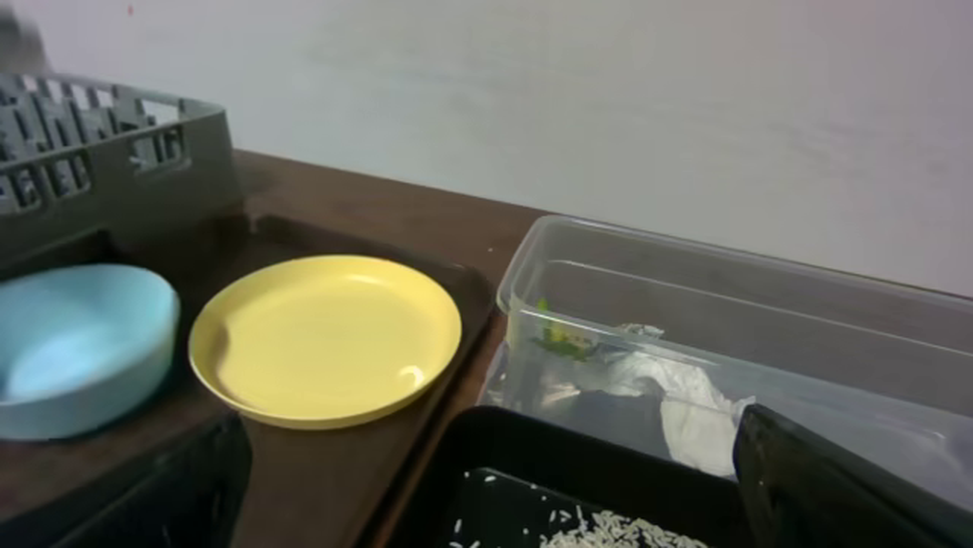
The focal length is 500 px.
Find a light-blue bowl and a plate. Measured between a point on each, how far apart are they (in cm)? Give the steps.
Light-blue bowl: pixel (88, 317), depth ≈ 36.6 cm
Plate: pixel (326, 337), depth ≈ 36.7 cm
Gap across the image ≈ 17.9 cm
Depth gap = 36.7 - 36.6 = 0.1 cm
Total distance = √(gap across the image² + depth gap²) = √(17.9² + 0.1²) = 17.9 cm
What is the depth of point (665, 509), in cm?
25.6
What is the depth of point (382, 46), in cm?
58.0
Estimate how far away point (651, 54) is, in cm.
50.6
